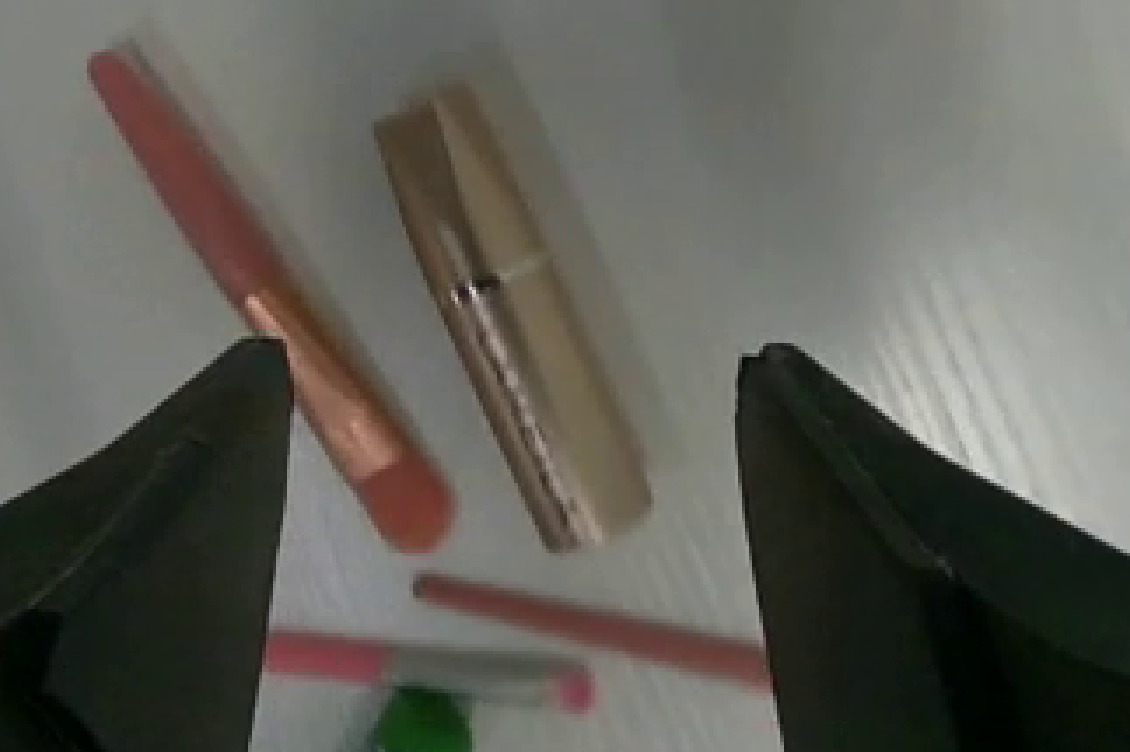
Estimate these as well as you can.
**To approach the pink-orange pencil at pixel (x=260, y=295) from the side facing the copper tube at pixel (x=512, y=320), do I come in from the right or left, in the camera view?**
right

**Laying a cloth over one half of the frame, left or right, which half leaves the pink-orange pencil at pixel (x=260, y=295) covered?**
left

